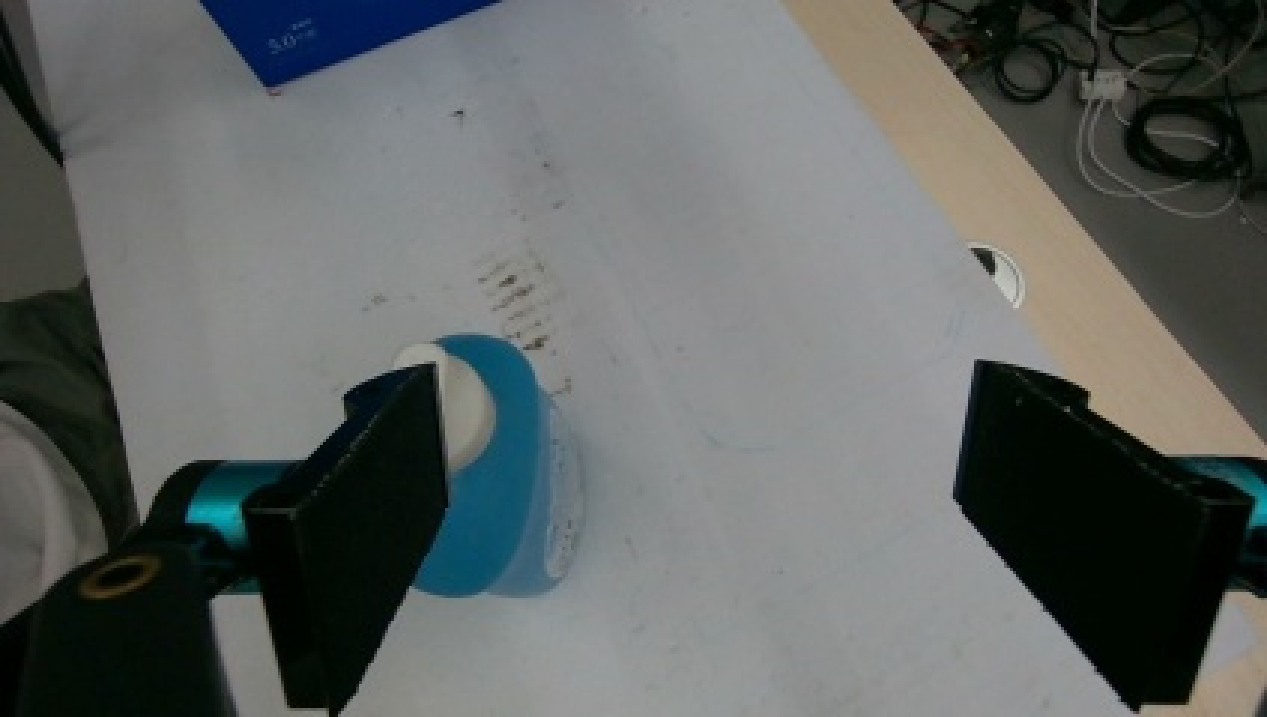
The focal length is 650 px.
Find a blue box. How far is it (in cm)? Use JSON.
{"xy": [291, 37], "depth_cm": 42.9}
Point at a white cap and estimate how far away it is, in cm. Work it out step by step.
Location: (467, 410)
Edges: (423, 344), (479, 450)
Size in the image = √((479 - 423)² + (450 - 344)²) = 120 px
Actual size ≈ 3.3 cm
Depth = focal length × actual size / size in the image = 650 × 3.3 / 120 = 17.9 cm
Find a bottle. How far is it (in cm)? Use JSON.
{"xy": [503, 548], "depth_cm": 20.2}
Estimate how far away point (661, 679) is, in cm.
32.6
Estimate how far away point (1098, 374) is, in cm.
39.4
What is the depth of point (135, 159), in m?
0.442
